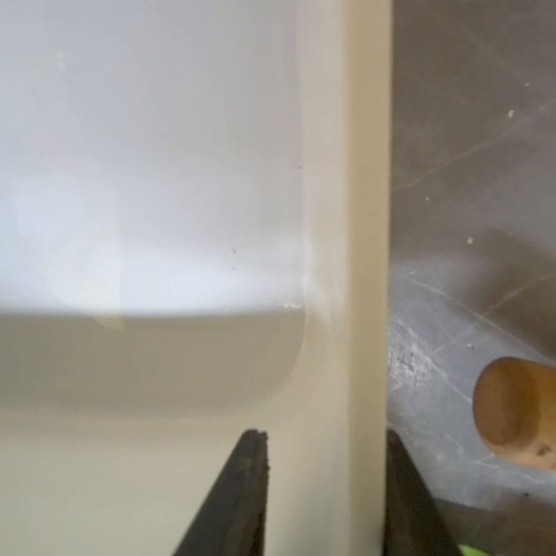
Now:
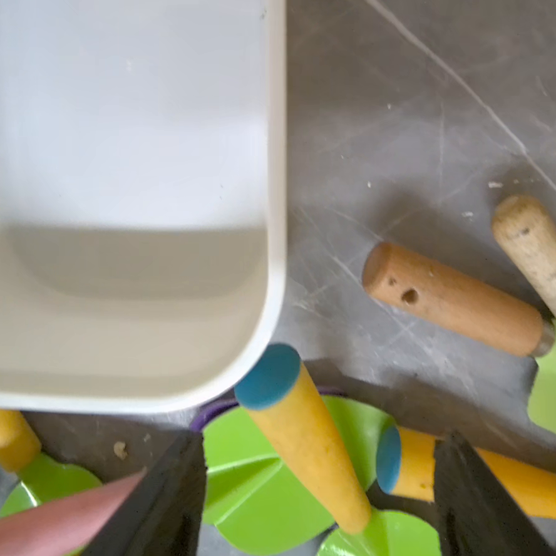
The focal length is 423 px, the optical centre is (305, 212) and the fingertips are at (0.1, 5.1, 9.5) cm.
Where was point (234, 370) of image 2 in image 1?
out of view
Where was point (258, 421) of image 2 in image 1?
out of view
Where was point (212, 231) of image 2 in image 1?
[229, 316]
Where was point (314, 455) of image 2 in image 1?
out of view
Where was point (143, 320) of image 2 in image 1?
[133, 450]
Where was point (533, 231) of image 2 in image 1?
out of view
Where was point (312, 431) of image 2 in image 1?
out of view
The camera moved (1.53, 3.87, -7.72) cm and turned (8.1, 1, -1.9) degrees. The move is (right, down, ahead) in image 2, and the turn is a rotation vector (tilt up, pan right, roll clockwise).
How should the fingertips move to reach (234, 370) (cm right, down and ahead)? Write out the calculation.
In image 1: out of view, so can't triangulate
Estimated depth ≈ 15.0 cm
Right of the camera ≈ -2.5 cm
Down from the camera ≈ 5.2 cm
From the fingertips = (right, down, depth) − fingertips = (-2.5, 5.2, 15.0) − (0.1, 5.1, 9.5) = (-2.6, 0.1, 5.5) cm
Between the fingers? no
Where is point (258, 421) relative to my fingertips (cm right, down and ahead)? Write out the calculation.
In image 1: out of view, so can't triangulate
Estimated depth ≈ 15.1 cm
Right of the camera ≈ -1.7 cm
Down from the camera ≈ 7.0 cm
From the fingertips = (right, down, depth) − fingertips = (-1.7, 7.0, 15.1) − (0.1, 5.1, 9.5) = (-1.8, 1.9, 5.6) cm
Between the fingers? no
